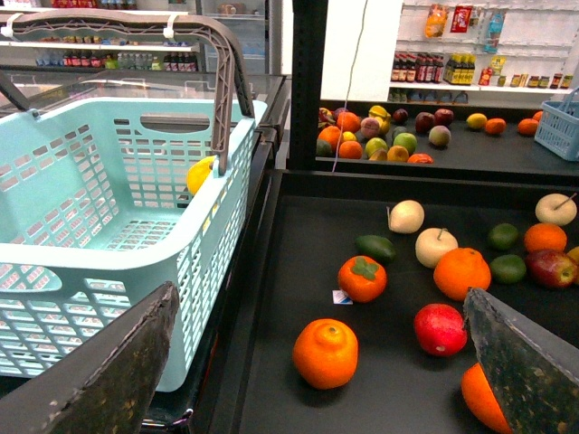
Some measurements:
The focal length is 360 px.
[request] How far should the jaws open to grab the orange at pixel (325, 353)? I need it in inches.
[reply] 4 in.
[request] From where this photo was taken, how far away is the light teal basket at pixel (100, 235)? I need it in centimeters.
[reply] 54 cm.
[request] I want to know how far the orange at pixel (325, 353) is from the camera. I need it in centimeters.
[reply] 47 cm.
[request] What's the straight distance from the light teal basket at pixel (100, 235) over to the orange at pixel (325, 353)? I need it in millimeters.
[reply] 367 mm.
